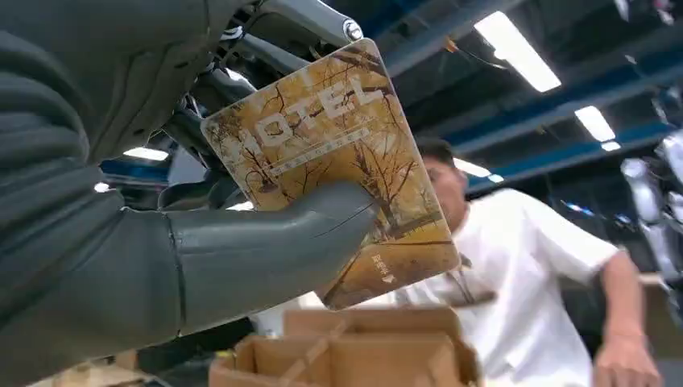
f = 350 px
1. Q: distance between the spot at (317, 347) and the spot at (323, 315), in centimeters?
Around 4.6 cm.
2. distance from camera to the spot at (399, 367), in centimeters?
Around 23.0 cm.
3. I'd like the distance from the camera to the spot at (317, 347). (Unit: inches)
Around 10.5 in.
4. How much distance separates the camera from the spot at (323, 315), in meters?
Around 0.311 m.
